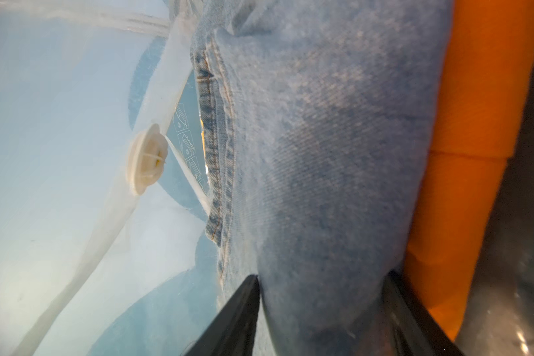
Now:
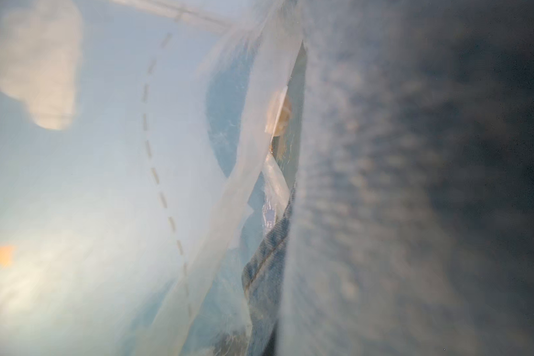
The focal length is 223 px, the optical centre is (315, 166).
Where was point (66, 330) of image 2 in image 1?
out of view
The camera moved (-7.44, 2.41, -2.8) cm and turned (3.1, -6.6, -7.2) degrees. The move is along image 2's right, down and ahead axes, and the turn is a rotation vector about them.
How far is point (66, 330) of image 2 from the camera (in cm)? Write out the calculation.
Match in image 1: out of view, so can't triangulate
Depth ≈ 59.0 cm
